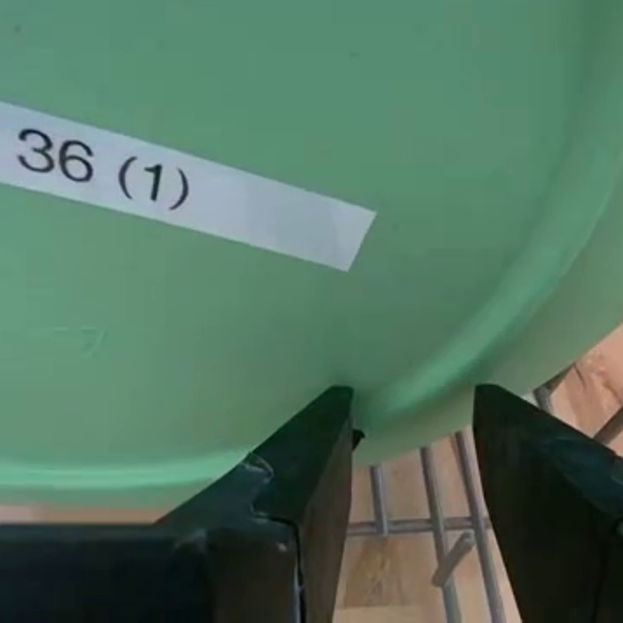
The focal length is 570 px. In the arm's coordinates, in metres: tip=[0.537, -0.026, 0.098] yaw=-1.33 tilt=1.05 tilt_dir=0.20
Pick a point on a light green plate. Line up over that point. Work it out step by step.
Light green plate: at (65, 347)
Going straight down, the gripper lands at: (417, 413)
Offset right in the image: about -0.064 m
Offset up in the image: about 0.003 m
Image right, in the arm's axes = (cos(yaw), sin(yaw)) = (cos(-1.33), sin(-1.33)) = (0.238, -0.971)
Image up, in the arm's axes = (-sin(yaw), cos(yaw)) = (0.971, 0.238)
Move = offset right * image right + offset up * image up = -0.064 * (0.238, -0.971) + 0.003 * (0.971, 0.238) = (-0.012, 0.063) m
Target = tip + move = (0.537, -0.026) + (-0.012, 0.063) = (0.525, 0.037) m
Distance to move = sqrt((-0.012)^2 + 0.063^2) = 0.064 m
Lined up before moving (within 0.02 m)? 0.064 >= 0.02, so no
